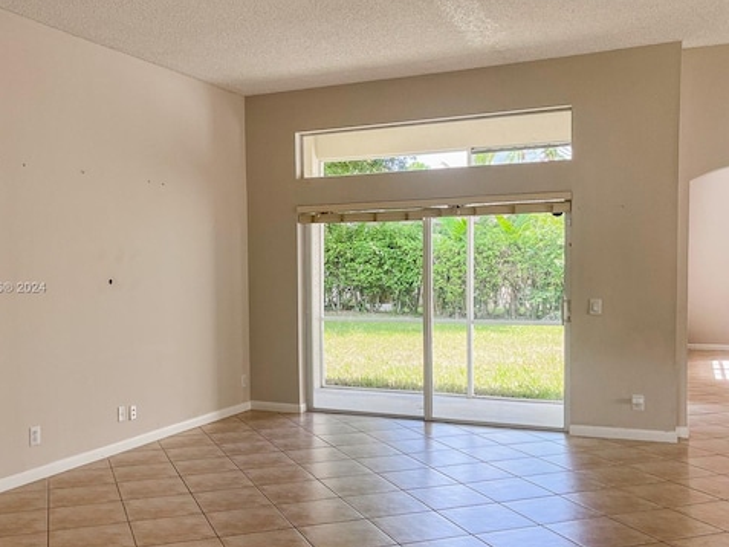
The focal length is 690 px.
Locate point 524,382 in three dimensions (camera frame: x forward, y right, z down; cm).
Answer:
(615, 141, 97)

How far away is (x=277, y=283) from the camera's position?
679cm

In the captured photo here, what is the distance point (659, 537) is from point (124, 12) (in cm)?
442

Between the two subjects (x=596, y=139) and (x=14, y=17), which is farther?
(x=596, y=139)

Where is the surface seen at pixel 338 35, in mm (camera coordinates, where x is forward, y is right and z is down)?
(5044, -191, -1718)

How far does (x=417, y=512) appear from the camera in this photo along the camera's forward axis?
3.95 meters

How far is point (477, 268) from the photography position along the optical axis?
6.21 meters

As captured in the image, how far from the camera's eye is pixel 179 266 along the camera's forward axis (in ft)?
19.4

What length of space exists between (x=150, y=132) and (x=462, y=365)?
3.38 meters

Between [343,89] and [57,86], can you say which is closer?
[57,86]

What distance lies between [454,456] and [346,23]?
126 inches

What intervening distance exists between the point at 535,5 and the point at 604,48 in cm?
128

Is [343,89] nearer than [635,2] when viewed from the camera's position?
No

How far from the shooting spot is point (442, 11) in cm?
460

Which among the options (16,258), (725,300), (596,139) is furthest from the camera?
(725,300)

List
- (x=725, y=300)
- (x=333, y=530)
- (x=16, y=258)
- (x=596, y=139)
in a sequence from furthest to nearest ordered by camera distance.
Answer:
1. (x=725, y=300)
2. (x=596, y=139)
3. (x=16, y=258)
4. (x=333, y=530)

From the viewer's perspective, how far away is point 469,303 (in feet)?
20.5

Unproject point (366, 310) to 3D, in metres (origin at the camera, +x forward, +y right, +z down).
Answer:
(6.62, 0.01, 0.36)

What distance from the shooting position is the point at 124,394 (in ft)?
17.4

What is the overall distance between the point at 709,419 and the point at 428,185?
3.32m

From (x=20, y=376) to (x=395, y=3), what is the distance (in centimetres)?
341

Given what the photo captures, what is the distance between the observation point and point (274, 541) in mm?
3520

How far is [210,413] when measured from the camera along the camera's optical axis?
20.7 feet
